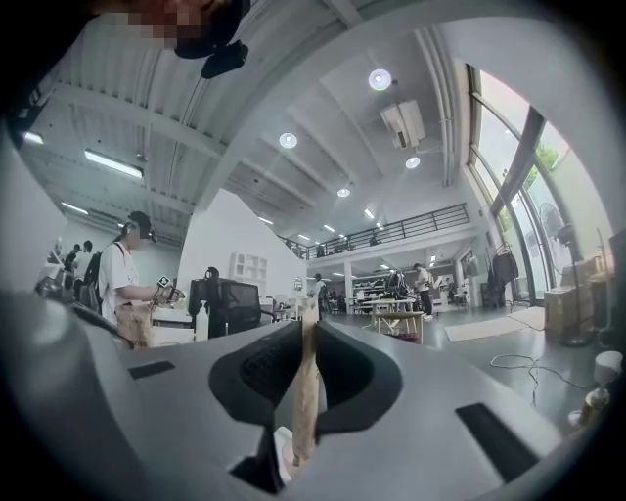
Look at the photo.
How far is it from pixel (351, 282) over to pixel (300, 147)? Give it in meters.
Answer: Approximately 5.94 m
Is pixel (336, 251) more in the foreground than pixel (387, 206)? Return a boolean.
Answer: False
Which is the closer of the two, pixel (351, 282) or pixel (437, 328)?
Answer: Pixel (437, 328)
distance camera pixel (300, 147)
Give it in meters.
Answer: Approximately 5.19 m
